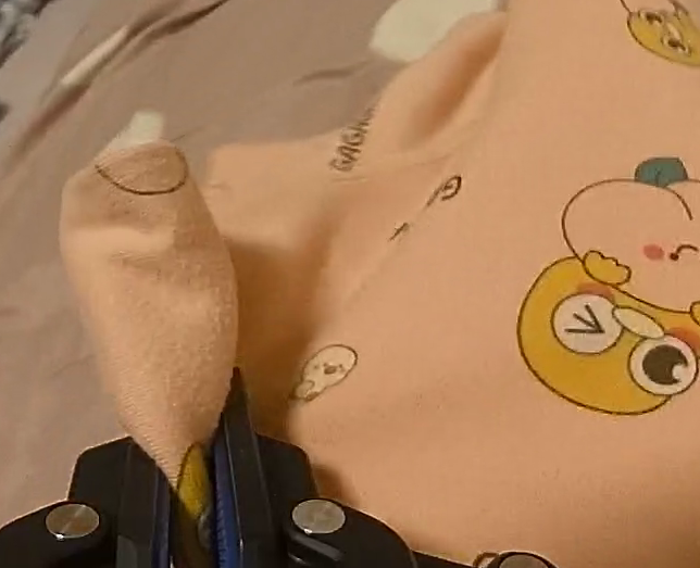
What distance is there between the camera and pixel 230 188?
0.234 meters

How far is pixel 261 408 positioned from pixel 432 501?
0.036 metres

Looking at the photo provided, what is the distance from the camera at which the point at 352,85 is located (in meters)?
0.280

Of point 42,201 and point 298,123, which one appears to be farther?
point 42,201

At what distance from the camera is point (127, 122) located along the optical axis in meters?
0.378

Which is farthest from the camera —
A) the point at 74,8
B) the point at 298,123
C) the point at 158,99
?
the point at 74,8

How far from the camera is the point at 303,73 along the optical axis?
311mm

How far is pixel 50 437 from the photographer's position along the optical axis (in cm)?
23.6

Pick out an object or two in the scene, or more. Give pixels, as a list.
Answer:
- small peach garment (567, 256)

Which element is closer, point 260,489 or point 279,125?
point 260,489

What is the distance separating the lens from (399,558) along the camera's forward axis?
0.077 m

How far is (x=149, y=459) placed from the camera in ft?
0.303

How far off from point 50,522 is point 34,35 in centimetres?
77.3

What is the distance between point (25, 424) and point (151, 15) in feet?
1.046

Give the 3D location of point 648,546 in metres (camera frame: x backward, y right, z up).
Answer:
(-0.088, 0.046, -0.039)

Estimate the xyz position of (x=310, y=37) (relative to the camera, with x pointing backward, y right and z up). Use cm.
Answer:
(-33.4, -1.7, 12.8)

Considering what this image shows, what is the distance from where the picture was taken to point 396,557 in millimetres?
77

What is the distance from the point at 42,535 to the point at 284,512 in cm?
3.1
